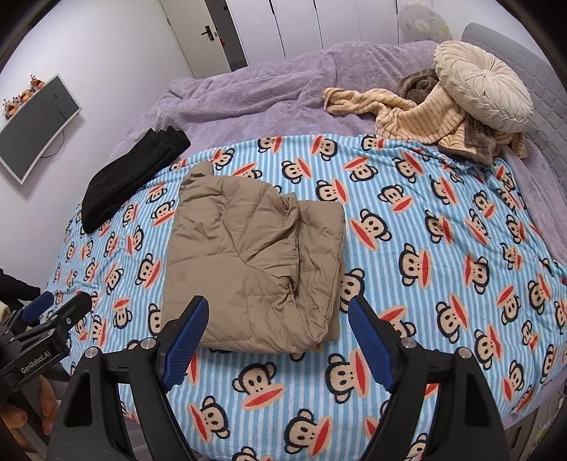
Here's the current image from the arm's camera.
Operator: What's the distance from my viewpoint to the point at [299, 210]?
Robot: Approximately 34.7 cm
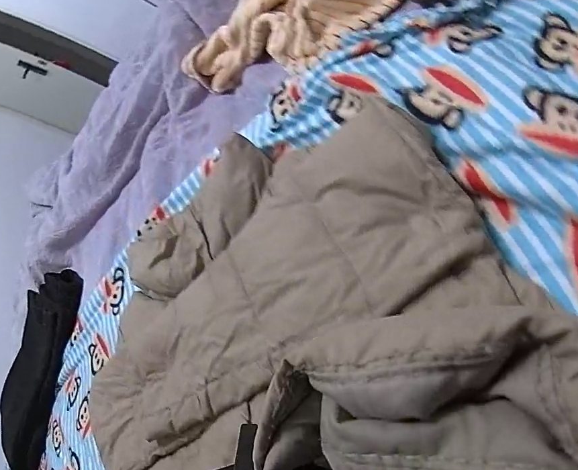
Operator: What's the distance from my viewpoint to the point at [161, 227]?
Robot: Approximately 53.9 cm
